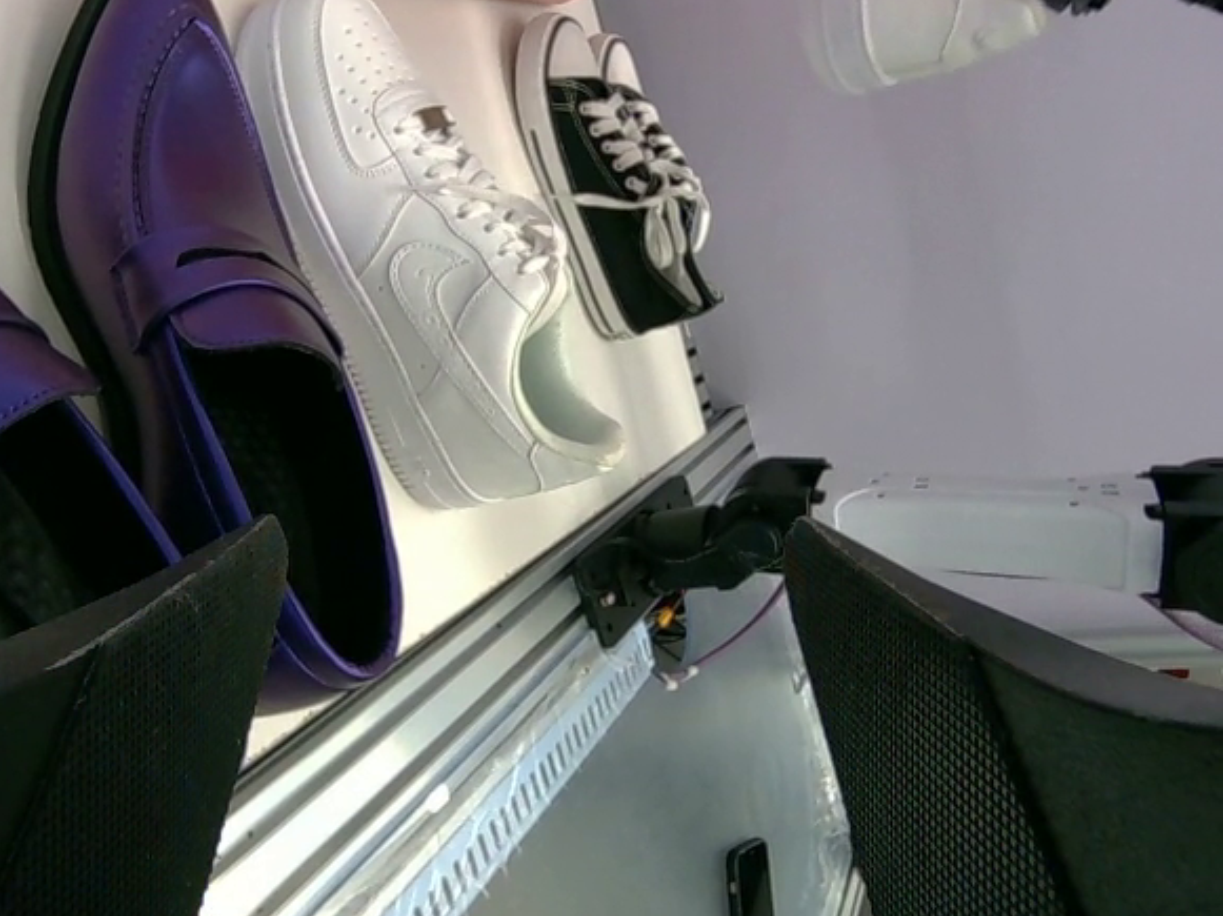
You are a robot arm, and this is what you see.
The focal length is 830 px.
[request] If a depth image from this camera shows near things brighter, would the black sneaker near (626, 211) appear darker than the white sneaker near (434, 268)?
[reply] yes
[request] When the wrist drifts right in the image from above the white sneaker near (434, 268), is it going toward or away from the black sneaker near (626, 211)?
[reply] toward
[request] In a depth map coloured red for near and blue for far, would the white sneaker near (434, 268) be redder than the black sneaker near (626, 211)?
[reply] yes
